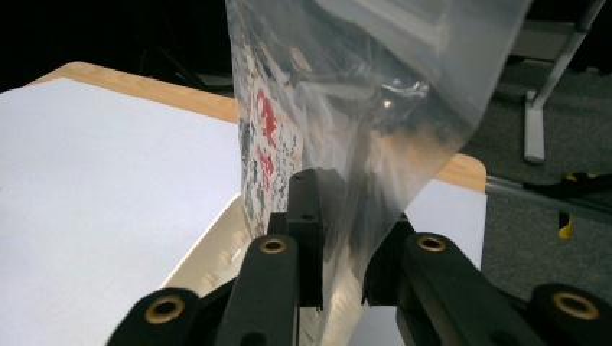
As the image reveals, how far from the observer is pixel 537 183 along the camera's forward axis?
1217 millimetres

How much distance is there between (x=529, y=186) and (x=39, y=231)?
1424mm

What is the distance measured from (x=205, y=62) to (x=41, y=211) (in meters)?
1.435

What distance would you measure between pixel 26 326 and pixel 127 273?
0.085 metres

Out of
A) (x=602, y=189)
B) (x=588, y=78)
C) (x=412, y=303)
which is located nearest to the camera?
(x=412, y=303)

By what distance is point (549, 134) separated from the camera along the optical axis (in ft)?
4.630

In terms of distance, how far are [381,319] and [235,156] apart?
0.257m

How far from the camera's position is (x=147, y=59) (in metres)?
1.492

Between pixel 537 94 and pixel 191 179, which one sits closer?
pixel 191 179

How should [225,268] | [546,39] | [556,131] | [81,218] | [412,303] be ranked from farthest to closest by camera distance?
[556,131], [546,39], [81,218], [225,268], [412,303]

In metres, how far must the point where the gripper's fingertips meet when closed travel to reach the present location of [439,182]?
0.295

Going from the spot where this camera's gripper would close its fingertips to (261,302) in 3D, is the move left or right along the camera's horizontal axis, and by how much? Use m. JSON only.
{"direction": "left", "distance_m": 0.016}

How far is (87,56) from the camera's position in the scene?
1305mm

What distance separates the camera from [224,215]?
285 mm

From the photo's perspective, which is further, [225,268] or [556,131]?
[556,131]

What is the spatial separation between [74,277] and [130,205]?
90mm

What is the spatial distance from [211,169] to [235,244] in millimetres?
127

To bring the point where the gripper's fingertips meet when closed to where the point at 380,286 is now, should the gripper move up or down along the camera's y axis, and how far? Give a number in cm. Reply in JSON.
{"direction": "down", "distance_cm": 2.2}

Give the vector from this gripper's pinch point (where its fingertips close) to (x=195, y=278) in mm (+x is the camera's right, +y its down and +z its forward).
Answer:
(-103, 84, 155)

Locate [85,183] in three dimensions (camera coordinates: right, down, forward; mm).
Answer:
(-272, 14, 385)

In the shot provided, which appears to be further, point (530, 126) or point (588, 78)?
point (588, 78)

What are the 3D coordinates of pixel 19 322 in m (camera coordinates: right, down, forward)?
(-0.252, 0.132, 0.276)

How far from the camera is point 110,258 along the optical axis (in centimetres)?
31.5

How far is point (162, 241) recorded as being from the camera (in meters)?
0.327

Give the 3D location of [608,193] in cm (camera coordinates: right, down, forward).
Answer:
(110.7, 7.7, 114.0)

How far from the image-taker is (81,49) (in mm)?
1277

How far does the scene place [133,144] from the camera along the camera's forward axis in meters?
0.433
